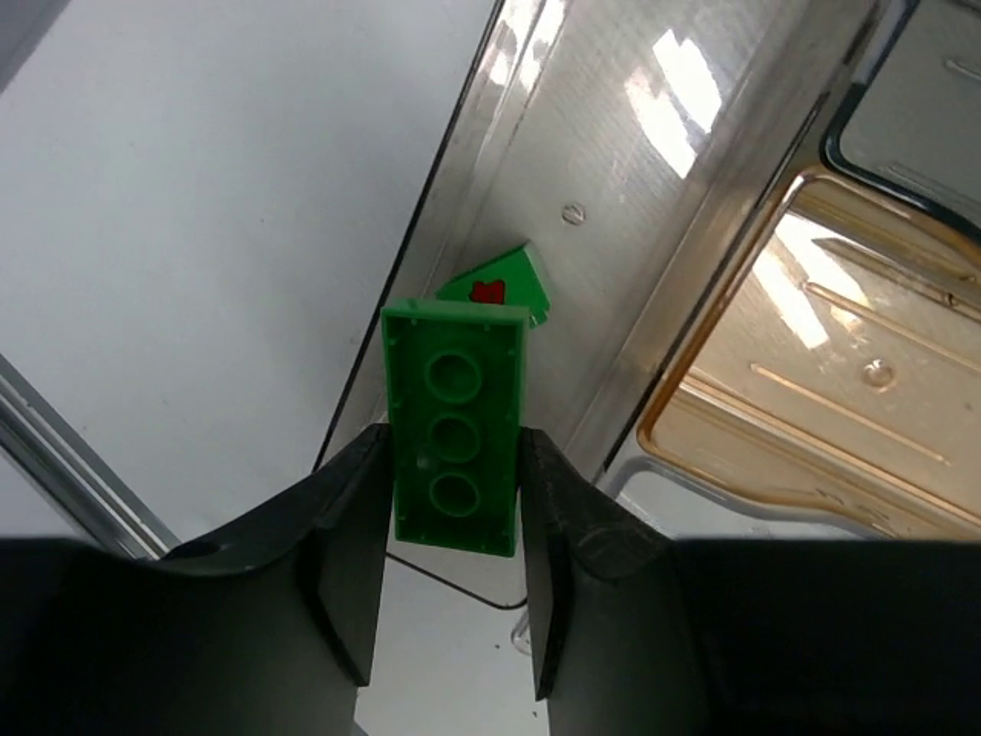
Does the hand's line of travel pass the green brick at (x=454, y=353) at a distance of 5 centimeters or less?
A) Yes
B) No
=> A
